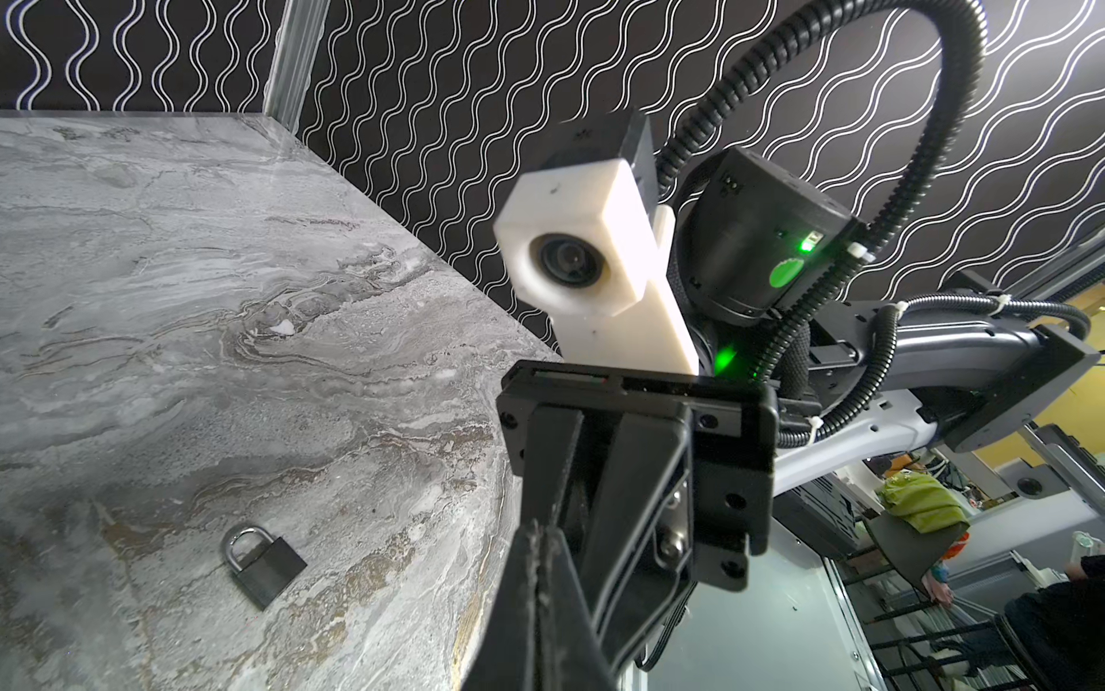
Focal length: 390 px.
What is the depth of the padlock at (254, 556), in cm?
26.0
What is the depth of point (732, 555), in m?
0.130
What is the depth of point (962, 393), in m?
0.294
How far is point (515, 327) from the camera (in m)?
0.644
